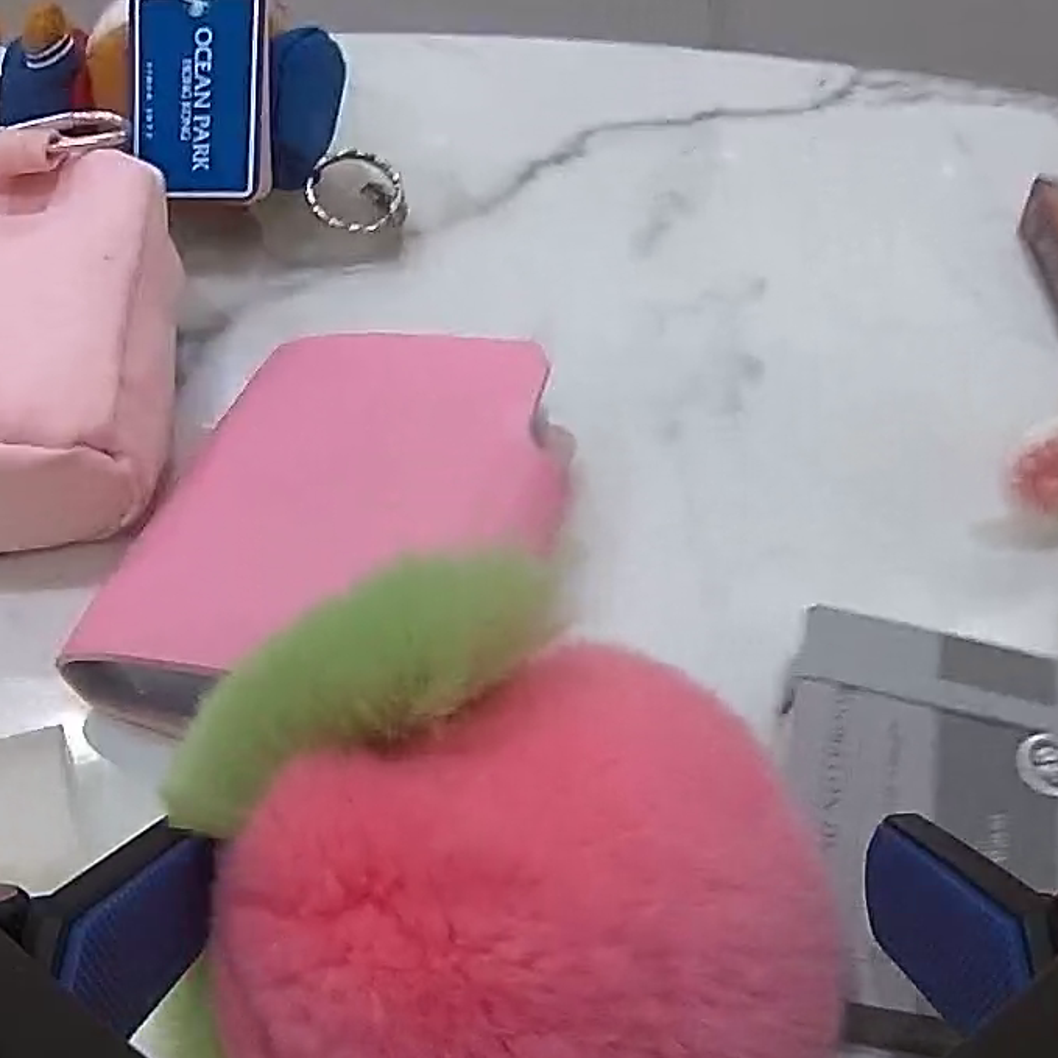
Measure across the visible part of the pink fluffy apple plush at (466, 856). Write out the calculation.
Actual span ≈ 7.3 cm
Edges: (219, 869), (813, 840)
Span in pixels = √((813 - 219)² + (869 - 840)²) = 595 px
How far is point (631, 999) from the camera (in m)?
0.117
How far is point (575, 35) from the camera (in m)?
1.392
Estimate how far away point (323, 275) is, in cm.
31.5
